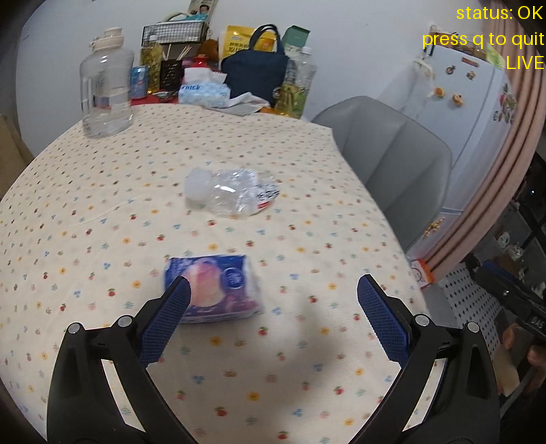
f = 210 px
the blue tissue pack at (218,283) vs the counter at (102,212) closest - The blue tissue pack
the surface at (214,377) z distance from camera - 4.3 inches
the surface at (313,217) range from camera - 10.2 inches
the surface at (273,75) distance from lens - 21.1 inches
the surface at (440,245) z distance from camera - 44.0 inches
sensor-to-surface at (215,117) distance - 17.2 inches
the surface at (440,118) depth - 28.4 inches
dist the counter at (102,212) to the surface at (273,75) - 23.3 inches
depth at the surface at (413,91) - 33.0 inches
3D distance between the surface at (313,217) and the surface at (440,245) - 56.2 inches
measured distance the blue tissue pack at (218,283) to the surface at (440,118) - 47.3 inches
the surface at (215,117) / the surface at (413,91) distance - 44.9 inches
